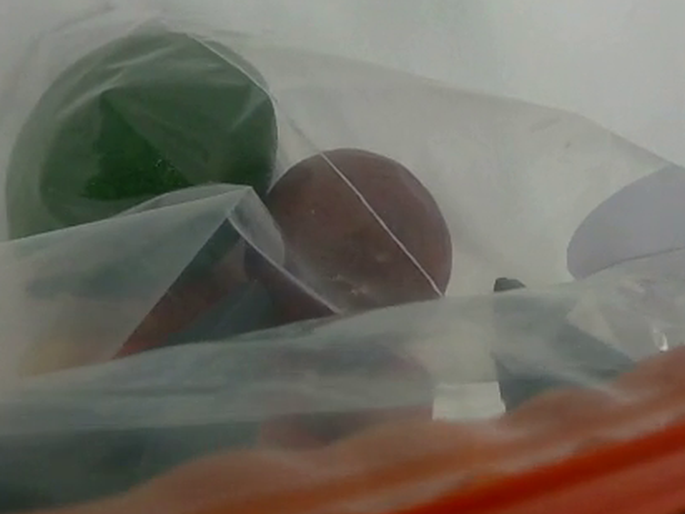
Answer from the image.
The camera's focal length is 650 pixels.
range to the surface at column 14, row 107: 20.6 centimeters
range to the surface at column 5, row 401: 20.4 centimeters
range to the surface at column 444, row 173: 27.4 centimeters
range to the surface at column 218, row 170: 22.8 centimeters
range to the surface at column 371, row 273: 25.1 centimeters
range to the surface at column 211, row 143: 22.7 centimeters
